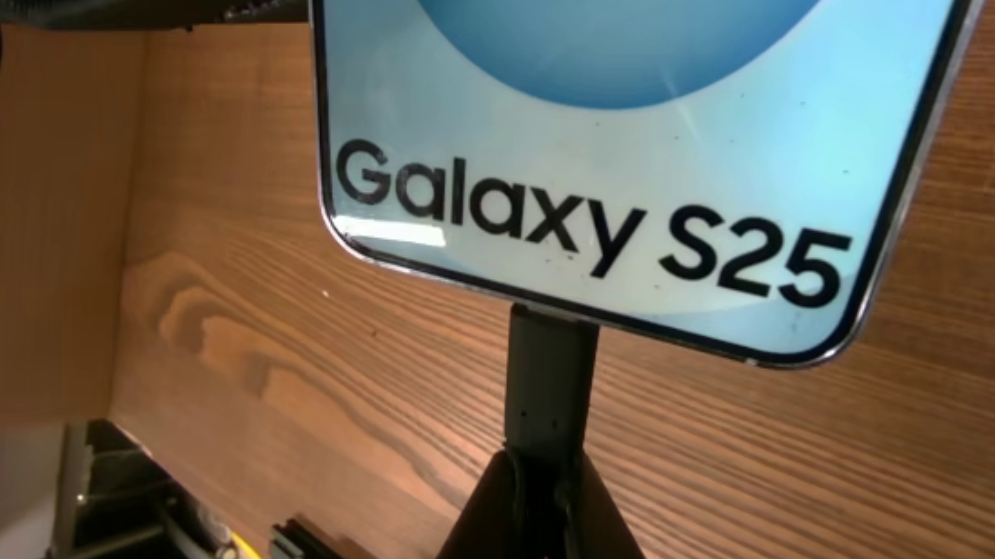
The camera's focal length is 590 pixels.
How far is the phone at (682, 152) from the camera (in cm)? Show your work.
Physical size ≈ 6.9 cm
Opposite edges: (320, 152), (925, 152)
Size in pixels = 925 - 320 = 605 px
Distance = focal length × physical size / size in pixels = 590 × 6.9 / 605 = 6.7 cm
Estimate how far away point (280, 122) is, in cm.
52.5
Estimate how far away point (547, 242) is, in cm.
7.0
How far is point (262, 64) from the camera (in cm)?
54.2
